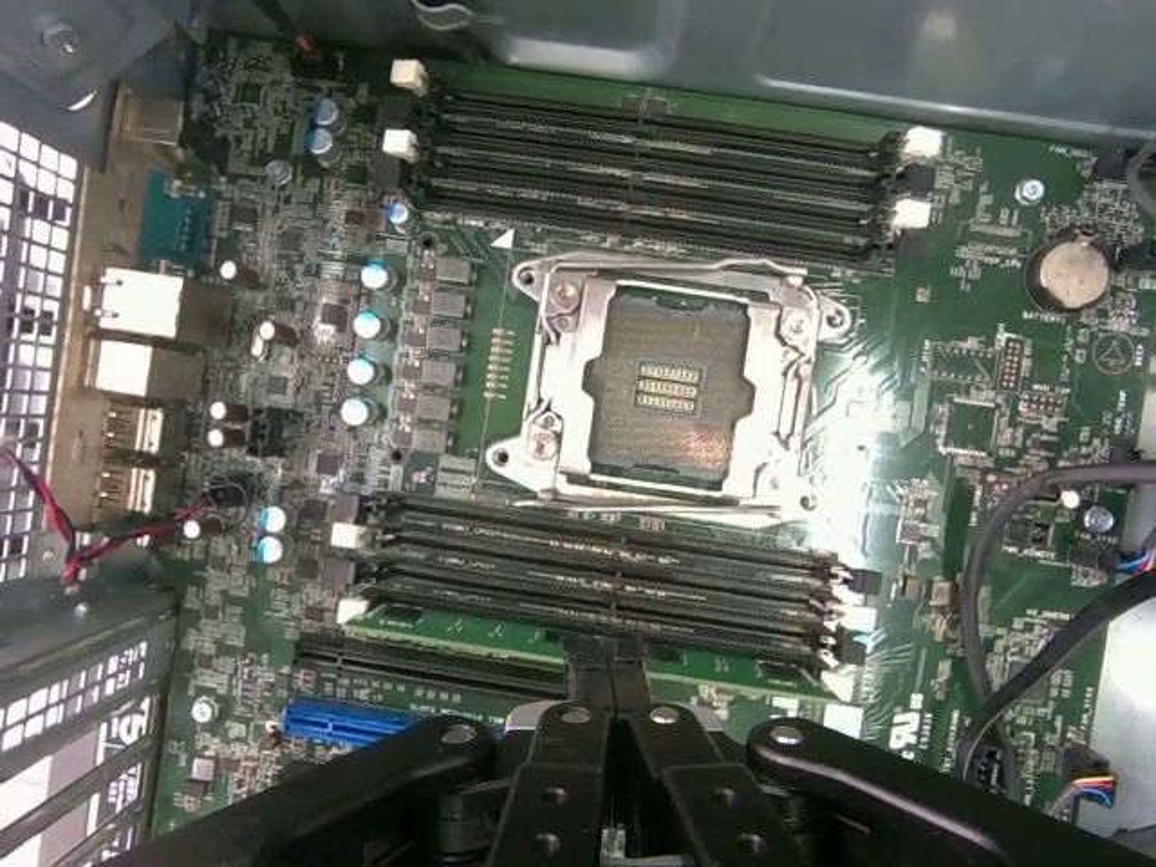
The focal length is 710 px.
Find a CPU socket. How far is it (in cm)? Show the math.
Location: (672, 369)
Edge pixels: (658, 509), (679, 265)
Apparent size = √((679 - 658)² + (509 - 265)²) = 245 px
Real size ≈ 7.4 cm
Depth = focal length × real size / apparent size = 710 × 7.4 / 245 = 21.4 cm
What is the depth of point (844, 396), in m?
0.216
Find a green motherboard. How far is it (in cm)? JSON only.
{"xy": [961, 387], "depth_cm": 21.5}
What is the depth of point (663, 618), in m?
0.217
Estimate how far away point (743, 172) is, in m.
0.215
